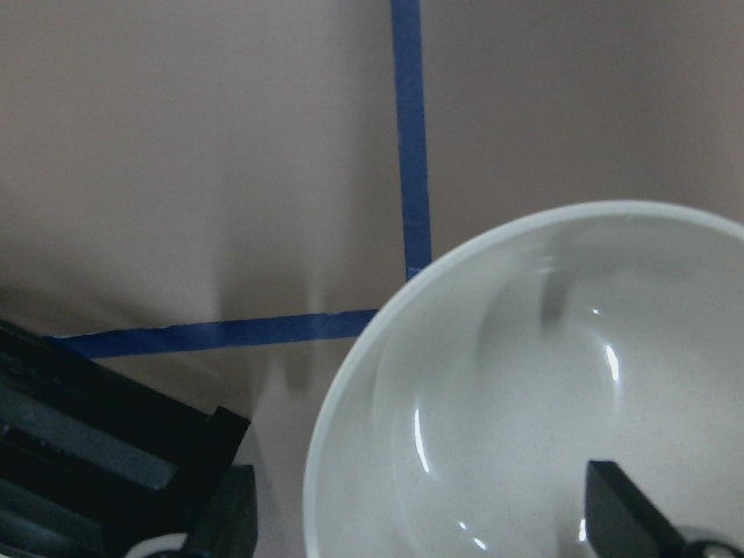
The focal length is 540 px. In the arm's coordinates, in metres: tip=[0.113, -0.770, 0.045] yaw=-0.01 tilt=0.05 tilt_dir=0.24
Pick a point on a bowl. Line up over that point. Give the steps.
Bowl: pixel (572, 337)
Going straight down, the gripper lands at: (406, 436)
Gap right in the picture ~ 0.061 m
Gap up in the picture ~ 0.033 m
Picture right, in the arm's axes = (cos(yaw), sin(yaw)) = (cos(-0.01), sin(-0.01)) = (1.000, -0.010)
Picture up, in the arm's axes = (-sin(yaw), cos(yaw)) = (0.010, 1.000)
Move = gap right * picture right + gap up * picture up = 0.061 * (1.000, -0.010) + 0.033 * (0.010, 1.000) = (0.061, 0.032) m
New position = tip + move = (0.113, -0.770) + (0.061, 0.032) = (0.174, -0.738) m
Length of the move = sqrt(0.061**2 + 0.032**2) = 0.069 m
Lined up before the move (within 0.02 m)? 0.069 >= 0.02, so no
